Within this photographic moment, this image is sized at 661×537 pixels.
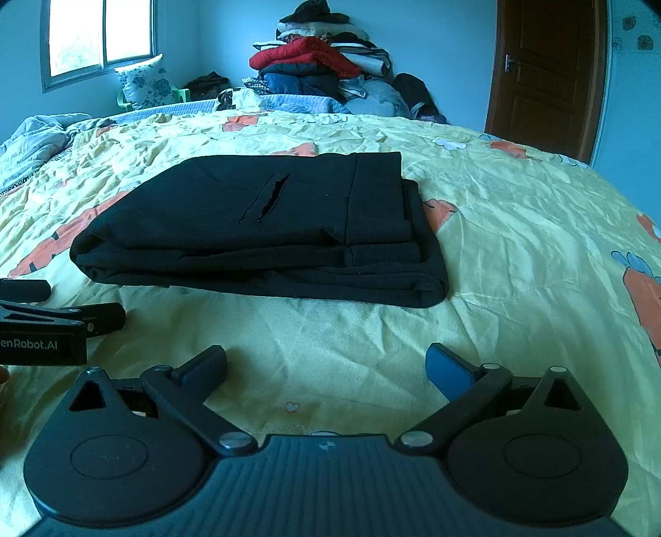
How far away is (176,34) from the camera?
1.893 metres

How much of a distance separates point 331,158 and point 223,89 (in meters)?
2.792

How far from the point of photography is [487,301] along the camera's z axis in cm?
17.8

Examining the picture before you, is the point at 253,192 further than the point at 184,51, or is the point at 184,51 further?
the point at 184,51

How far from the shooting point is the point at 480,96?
1.829 m

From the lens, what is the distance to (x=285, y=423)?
0.394 feet

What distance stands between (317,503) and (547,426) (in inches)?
2.08

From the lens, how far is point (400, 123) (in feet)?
1.926

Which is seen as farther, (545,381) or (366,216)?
(366,216)

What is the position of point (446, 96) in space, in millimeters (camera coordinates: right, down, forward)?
(895, -1380, 1925)

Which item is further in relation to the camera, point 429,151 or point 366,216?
point 429,151

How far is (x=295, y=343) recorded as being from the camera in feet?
0.511

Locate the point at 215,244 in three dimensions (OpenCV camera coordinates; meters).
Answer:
(-0.067, -0.020, 0.175)

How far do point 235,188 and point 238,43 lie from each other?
9.377 ft

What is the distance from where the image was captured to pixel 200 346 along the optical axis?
15.3cm

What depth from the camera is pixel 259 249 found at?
6.99 inches

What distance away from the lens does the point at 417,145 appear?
0.444 m

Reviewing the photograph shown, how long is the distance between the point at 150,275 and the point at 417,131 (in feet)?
1.747

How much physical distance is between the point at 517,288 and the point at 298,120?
58.9 centimetres

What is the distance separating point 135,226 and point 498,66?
2.492m

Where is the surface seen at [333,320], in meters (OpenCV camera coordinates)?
(0.003, 0.022, 0.168)

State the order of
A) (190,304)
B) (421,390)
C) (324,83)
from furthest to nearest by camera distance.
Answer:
(324,83) → (190,304) → (421,390)

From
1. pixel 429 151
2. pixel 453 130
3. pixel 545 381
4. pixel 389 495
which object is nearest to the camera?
pixel 389 495
